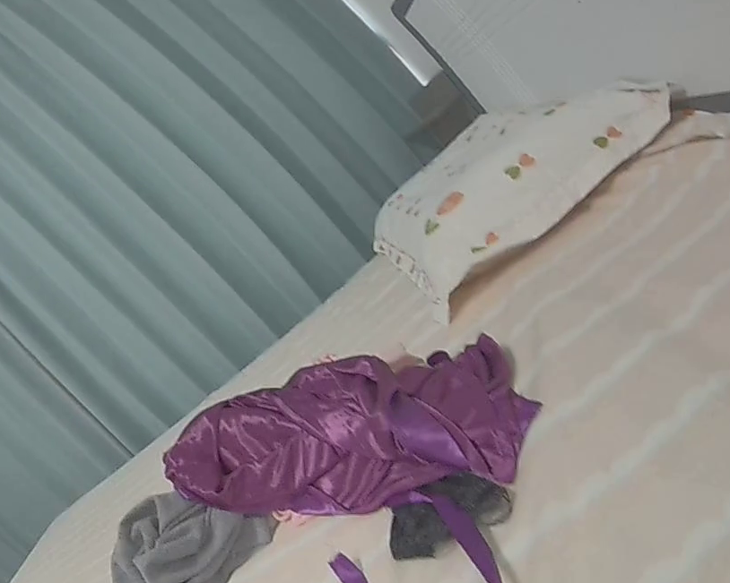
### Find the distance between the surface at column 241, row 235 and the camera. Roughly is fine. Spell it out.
One hundred fifty-four centimetres

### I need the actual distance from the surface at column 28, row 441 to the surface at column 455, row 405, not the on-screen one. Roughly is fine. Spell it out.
One hundred ninety-seven centimetres

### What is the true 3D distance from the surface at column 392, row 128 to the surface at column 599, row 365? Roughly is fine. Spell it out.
One hundred thirty-one centimetres

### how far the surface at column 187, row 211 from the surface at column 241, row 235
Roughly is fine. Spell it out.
Twenty centimetres

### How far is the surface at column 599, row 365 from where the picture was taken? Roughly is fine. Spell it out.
Thirty-seven centimetres

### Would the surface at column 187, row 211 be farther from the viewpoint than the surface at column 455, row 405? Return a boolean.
True

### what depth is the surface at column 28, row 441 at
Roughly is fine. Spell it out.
One hundred fifty-six centimetres

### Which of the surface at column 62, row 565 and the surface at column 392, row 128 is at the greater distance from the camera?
The surface at column 392, row 128

